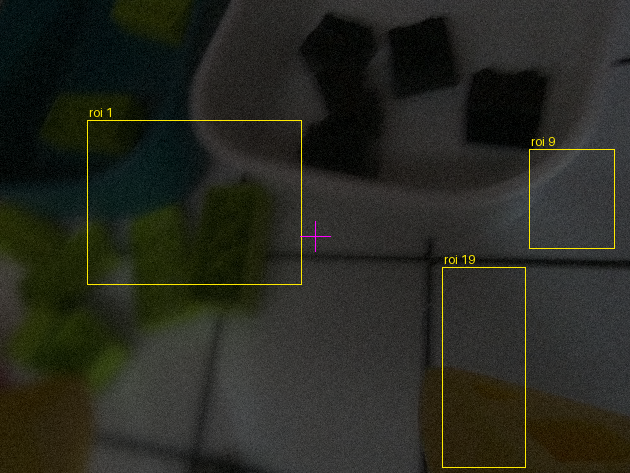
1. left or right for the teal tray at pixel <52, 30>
Left
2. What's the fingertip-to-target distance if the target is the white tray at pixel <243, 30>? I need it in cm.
About 20.5 centimetres
